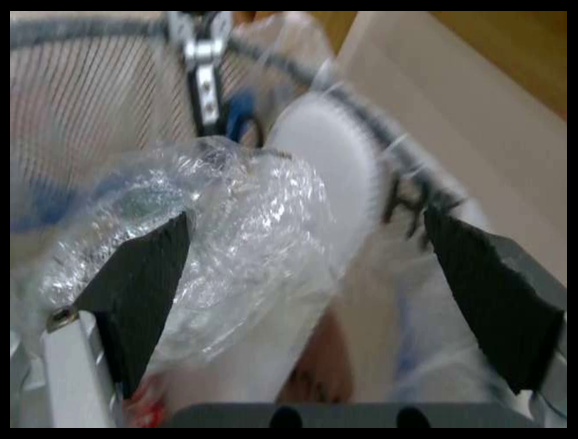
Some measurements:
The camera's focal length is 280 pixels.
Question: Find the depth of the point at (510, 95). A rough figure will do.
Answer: Approximately 1.06 meters

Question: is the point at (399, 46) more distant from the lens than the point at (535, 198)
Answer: Yep

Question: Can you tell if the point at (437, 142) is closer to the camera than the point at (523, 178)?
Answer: Nope

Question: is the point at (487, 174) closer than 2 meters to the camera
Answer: Yep

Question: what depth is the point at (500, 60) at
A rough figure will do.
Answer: Approximately 1.05 meters

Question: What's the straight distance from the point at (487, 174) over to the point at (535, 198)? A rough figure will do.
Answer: Approximately 0.16 meters

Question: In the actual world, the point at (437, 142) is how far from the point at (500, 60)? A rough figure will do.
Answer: Approximately 0.30 meters

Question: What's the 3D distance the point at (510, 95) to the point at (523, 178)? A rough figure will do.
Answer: Approximately 0.24 meters

